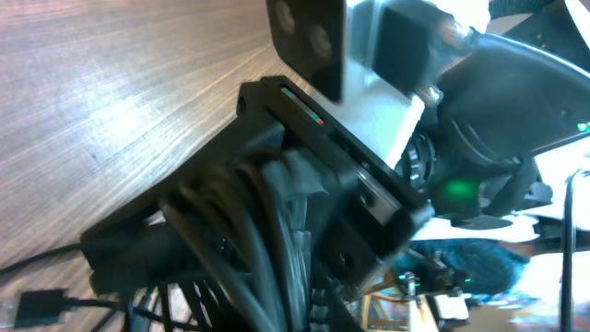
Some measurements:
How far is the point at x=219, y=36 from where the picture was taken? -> about 46.1 centimeters
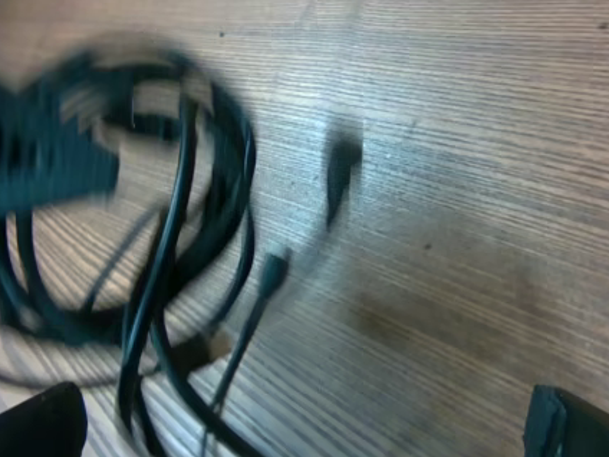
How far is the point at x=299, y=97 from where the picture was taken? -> about 27.5 centimeters
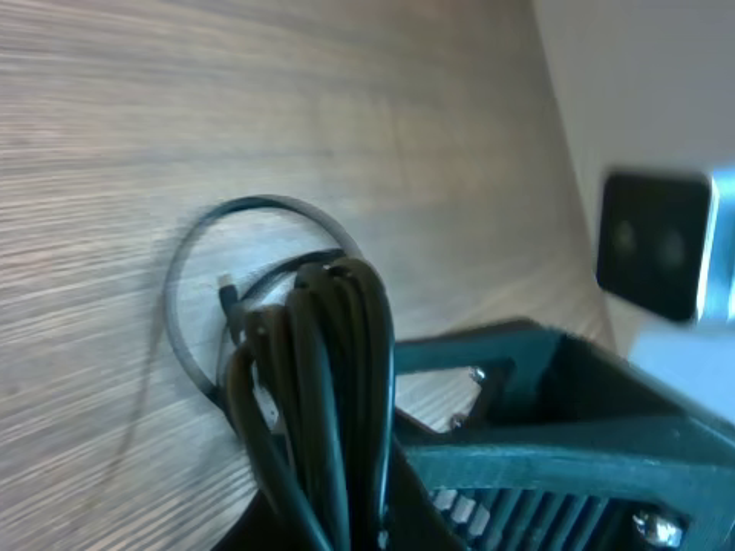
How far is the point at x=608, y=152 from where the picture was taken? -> about 78.5 centimeters
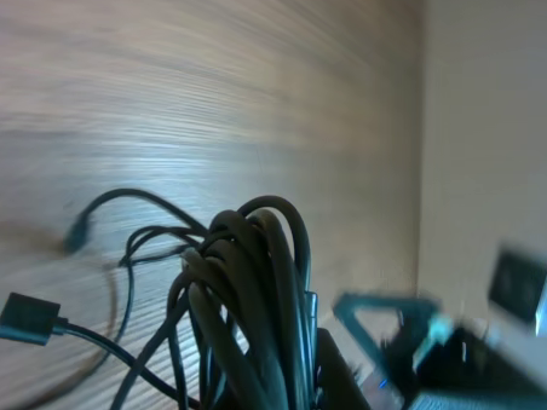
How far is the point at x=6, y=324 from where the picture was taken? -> about 21.5 centimeters
